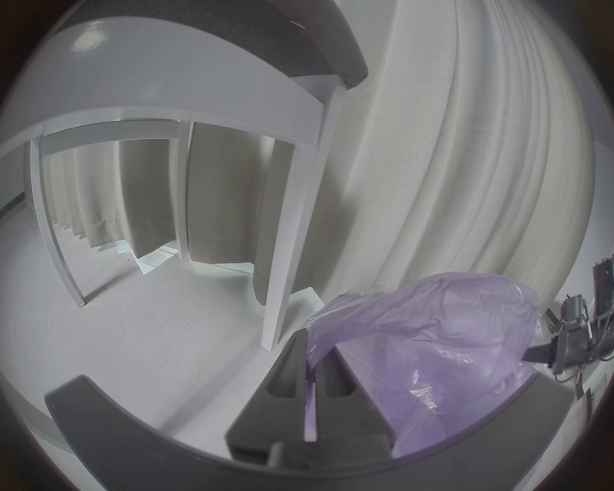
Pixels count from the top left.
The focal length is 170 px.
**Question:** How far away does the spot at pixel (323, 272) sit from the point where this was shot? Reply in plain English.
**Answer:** The spot at pixel (323, 272) lies at roughly 16.1 inches from the camera.

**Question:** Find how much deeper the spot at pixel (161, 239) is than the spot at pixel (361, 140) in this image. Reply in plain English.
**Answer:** Along the viewing axis, the spot at pixel (161, 239) lies beyond the spot at pixel (361, 140) by 4.5 inches.

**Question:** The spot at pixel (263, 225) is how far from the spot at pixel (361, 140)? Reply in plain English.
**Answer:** The direct distance between the spot at pixel (361, 140) and the spot at pixel (263, 225) works out to 9.9 inches.

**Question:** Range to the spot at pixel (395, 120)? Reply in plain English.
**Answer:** Relative to the camera, the spot at pixel (395, 120) sits at a depth of 8.9 inches.

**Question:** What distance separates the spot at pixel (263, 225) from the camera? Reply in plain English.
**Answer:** The camera sees the spot at pixel (263, 225) at a depth of 11.5 inches.

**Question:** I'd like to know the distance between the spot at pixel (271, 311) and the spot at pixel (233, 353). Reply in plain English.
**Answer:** The straight-line distance between the spot at pixel (271, 311) and the spot at pixel (233, 353) is 5.5 inches.

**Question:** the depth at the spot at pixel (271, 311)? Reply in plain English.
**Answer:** The spot at pixel (271, 311) appears at a camera distance of 9.2 inches.

